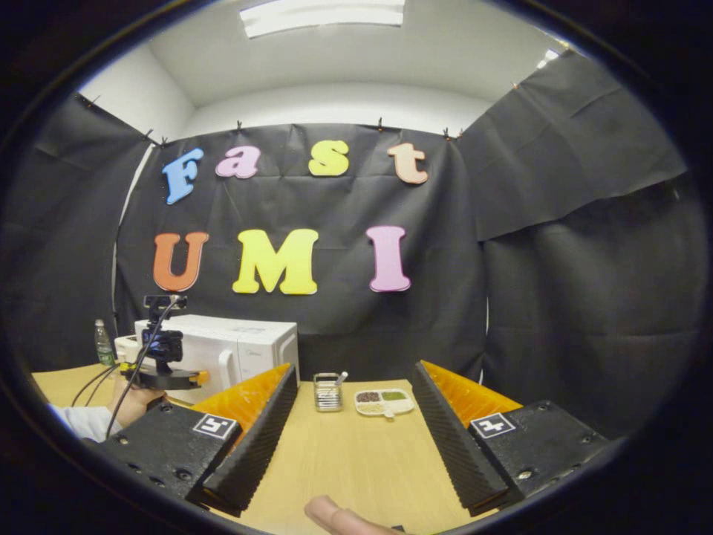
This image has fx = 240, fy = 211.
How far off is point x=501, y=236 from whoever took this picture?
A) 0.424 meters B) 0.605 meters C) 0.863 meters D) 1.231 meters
C
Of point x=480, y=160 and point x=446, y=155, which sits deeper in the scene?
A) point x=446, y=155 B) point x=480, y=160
A
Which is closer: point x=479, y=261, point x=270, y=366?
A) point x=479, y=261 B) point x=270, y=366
B
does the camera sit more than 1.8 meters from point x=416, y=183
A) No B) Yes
A
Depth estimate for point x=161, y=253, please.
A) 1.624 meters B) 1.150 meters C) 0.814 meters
C
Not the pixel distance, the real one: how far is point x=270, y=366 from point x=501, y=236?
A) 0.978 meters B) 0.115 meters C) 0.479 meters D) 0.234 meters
A
